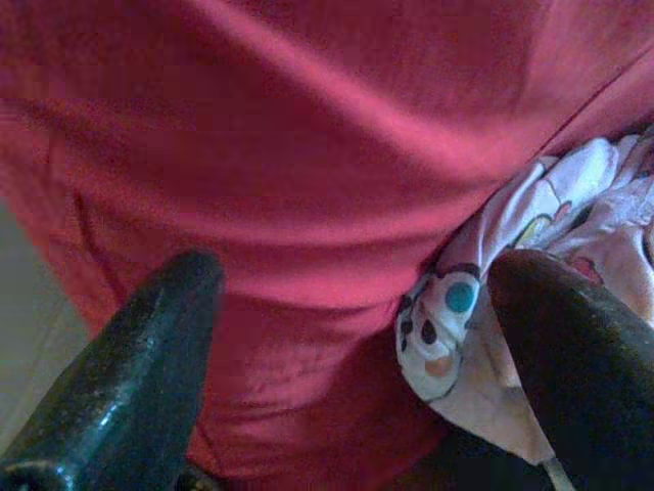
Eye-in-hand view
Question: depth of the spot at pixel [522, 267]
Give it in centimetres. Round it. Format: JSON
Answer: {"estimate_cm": 9}

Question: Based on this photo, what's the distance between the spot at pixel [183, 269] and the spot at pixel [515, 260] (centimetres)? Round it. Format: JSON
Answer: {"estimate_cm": 7}

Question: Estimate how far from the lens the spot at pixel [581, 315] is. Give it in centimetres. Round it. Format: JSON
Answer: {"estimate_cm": 7}

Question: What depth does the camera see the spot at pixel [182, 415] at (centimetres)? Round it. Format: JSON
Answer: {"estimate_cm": 7}

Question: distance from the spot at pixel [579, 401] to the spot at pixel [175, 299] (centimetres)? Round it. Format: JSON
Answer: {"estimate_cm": 7}

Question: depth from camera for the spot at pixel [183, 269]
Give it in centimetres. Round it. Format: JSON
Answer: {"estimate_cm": 8}

